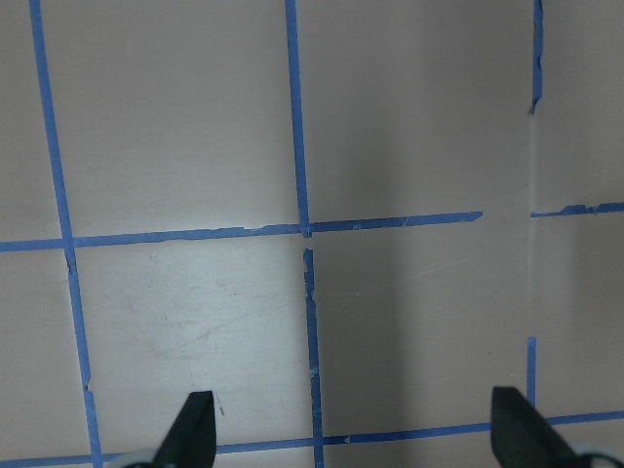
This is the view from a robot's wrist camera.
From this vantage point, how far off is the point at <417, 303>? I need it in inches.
19.2

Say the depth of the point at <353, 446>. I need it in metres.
0.510

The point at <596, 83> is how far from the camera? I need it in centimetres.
45.6

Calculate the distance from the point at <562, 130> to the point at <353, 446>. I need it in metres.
0.405

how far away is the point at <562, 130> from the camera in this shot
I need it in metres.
0.463

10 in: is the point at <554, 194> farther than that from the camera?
Yes.

